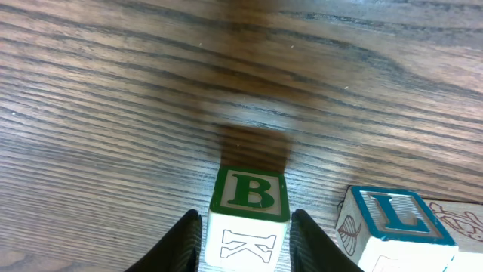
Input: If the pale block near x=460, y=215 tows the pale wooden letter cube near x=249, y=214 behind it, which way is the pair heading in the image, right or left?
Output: right
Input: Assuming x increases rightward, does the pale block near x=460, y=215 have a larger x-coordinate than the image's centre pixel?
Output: yes
